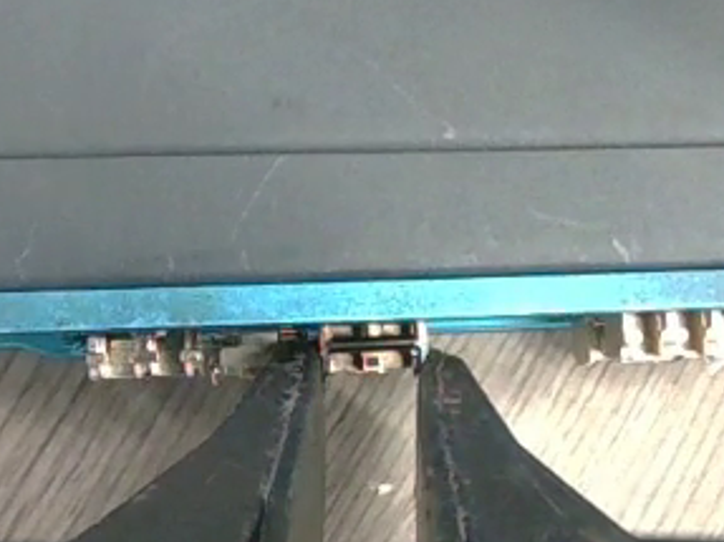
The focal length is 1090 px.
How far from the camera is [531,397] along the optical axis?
174 mm

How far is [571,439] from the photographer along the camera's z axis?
0.173 metres

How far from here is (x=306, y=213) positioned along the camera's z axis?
0.131 meters

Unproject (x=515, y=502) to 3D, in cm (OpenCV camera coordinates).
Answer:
(1.3, 1.9, 9.1)

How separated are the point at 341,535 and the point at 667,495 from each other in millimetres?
52

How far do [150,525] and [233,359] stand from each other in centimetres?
6.3

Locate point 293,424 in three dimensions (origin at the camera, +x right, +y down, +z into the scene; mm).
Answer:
(-7, 16, 114)

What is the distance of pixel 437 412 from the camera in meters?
0.117

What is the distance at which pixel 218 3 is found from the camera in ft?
0.439

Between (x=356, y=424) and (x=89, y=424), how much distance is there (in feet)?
0.133

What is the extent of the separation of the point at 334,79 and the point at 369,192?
15mm

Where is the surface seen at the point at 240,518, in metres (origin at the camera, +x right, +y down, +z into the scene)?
(-0.010, 0.020, 0.088)

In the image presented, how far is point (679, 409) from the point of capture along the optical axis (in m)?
0.176

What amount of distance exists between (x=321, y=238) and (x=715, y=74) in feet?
0.183

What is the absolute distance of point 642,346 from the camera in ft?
0.481

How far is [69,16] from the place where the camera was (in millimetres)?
132

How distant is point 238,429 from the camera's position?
0.112 m
